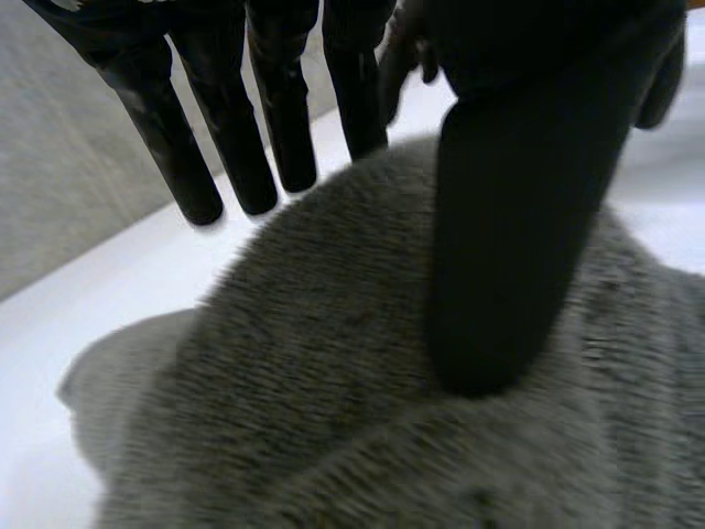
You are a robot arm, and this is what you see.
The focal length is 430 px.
[request] I need to know which is nearer the camera, point (164, 301) or point (129, 169).
[reply] Point (164, 301).
[request] Depth estimate for point (237, 235), please. No need to be exact.
[reply] About 45 cm.
[request] What is the true 3D distance from point (78, 86) to point (129, 169)? No need to be exact.
[reply] About 11 cm.
[request] does point (10, 274) exceed 30 cm in distance from the camera
Write 1 for yes and 0 for no.
[reply] 1
[request] Estimate the distance between the camera and point (79, 284). No need to be exact.
[reply] About 48 cm.
